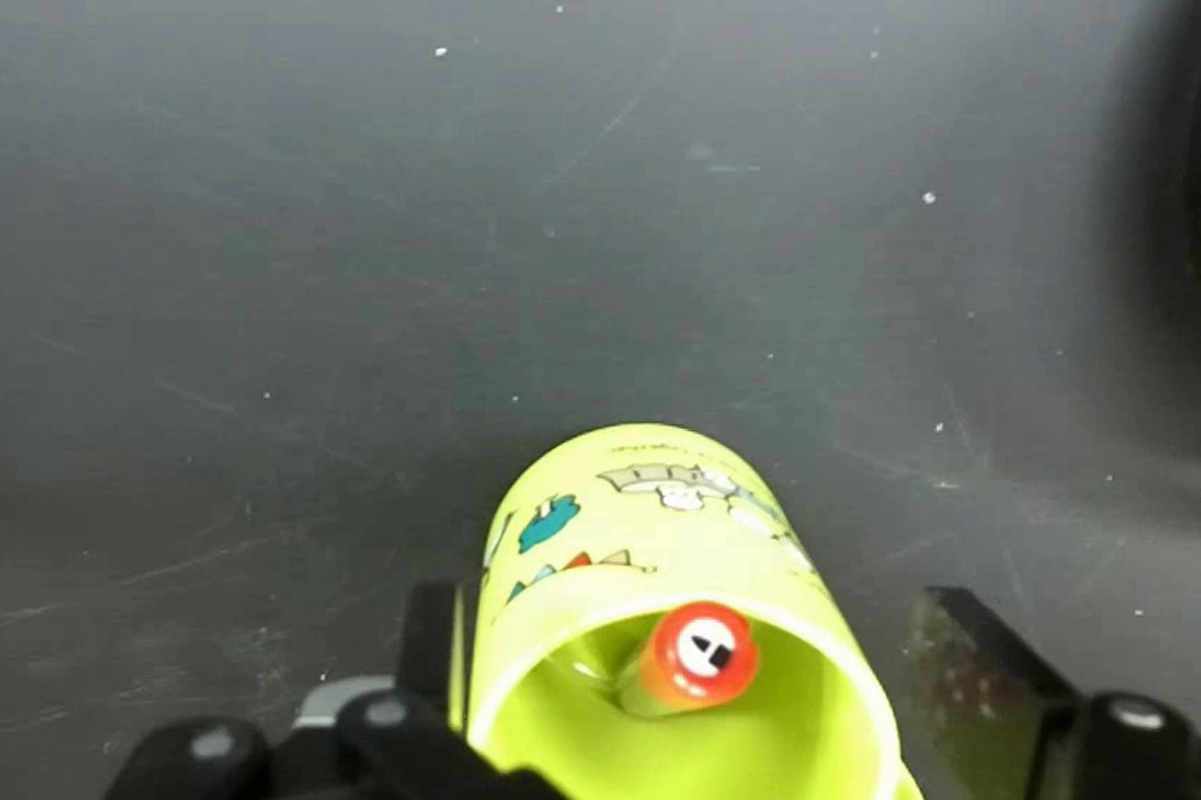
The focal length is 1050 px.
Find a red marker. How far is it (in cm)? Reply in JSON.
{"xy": [690, 673], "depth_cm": 17.2}
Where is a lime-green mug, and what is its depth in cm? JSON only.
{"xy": [640, 530], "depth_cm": 21.5}
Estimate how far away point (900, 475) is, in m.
0.283
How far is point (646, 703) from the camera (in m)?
0.281
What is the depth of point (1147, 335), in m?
0.265
